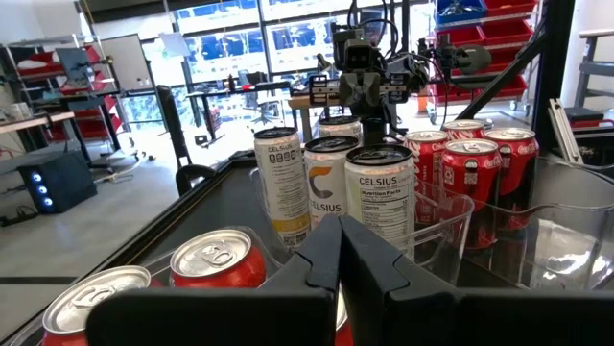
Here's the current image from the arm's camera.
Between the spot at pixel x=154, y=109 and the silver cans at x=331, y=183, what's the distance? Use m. About 4.29 m.
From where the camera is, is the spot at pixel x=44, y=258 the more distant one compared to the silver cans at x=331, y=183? Yes.
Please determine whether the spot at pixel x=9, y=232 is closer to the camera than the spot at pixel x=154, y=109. Yes.
